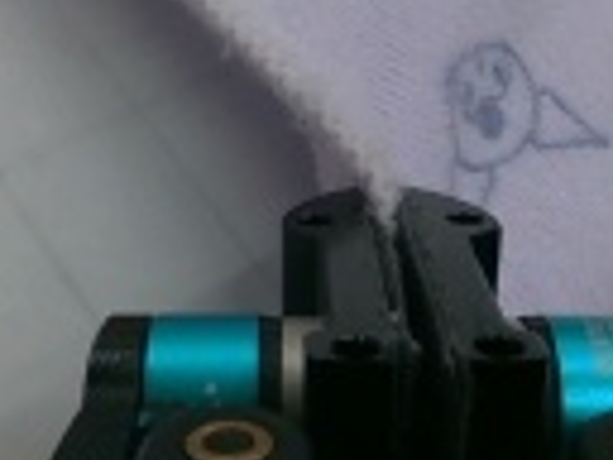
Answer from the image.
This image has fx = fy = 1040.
How much farther off is pixel (261,98) than pixel (213,361)? In inches, please. Answer in a sentence. Compared with pixel (213,361), pixel (261,98) is farther from the lens by 1.7 inches.
Estimate how far from the lens pixel (203,74) is. In inches, please. Answer in a sentence. The picture puts pixel (203,74) at a depth of 5.0 inches.
How far away from the viewer does pixel (170,366) sit? In inches, please. Answer in a sentence. From where the picture was taken, pixel (170,366) is about 3.2 inches away.
camera to pixel (591,79) distance pls
In inches, please. Answer in a sentence. Measured from the camera, pixel (591,79) is 5.8 inches away.
Depth reading at pixel (486,31)? In inches, please. Answer in a sentence. The depth at pixel (486,31) is 5.7 inches.
Quick one: depth of pixel (107,160)? In inches, please. Answer in a sentence. The depth of pixel (107,160) is 4.9 inches.
Between pixel (591,79) and pixel (170,366), how far is it? In inches, please. Answer in a sentence. The vector from pixel (170,366) to pixel (591,79) has a length of 3.5 inches.
